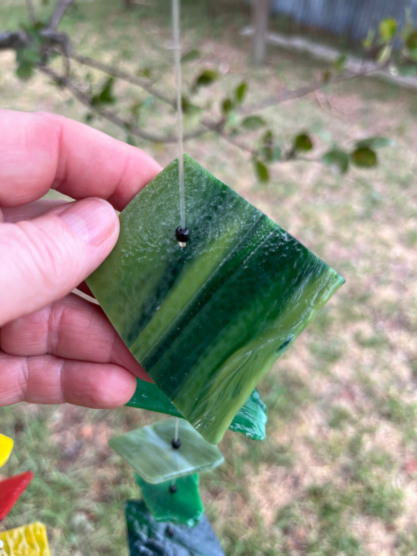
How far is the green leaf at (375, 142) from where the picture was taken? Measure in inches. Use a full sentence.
The scene depth at the green leaf at (375, 142) is 14.0 inches.
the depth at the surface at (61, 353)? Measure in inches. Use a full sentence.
As far as I can tell, the surface at (61, 353) is 12.5 inches from the camera.
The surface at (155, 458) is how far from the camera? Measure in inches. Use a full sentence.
The distance from the camera to the surface at (155, 458) is 11.8 inches.
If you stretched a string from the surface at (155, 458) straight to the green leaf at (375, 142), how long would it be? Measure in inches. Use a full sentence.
The estimated distance from the green leaf at (375, 142) to the surface at (155, 458) is 8.3 inches.
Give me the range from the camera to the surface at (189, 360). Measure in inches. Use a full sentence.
The depth of the surface at (189, 360) is 10.4 inches.
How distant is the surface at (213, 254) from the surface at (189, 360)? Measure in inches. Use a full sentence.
The 3D distance between the surface at (189, 360) and the surface at (213, 254) comes to 1.8 inches.
